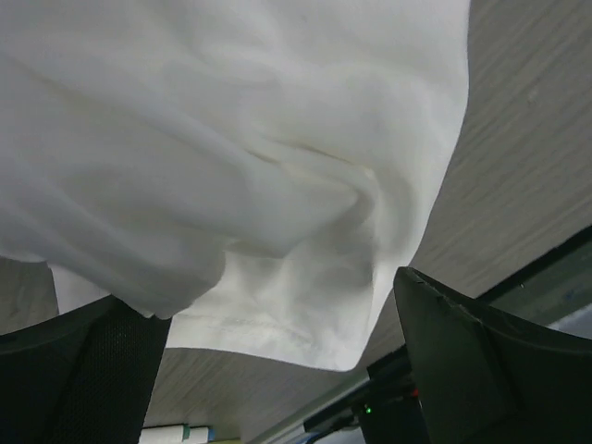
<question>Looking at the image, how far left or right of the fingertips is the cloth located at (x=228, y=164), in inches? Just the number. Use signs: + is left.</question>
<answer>+0.6</answer>
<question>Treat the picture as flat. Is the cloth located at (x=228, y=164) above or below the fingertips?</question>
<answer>above</answer>
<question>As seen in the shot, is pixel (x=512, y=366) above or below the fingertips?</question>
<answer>below</answer>
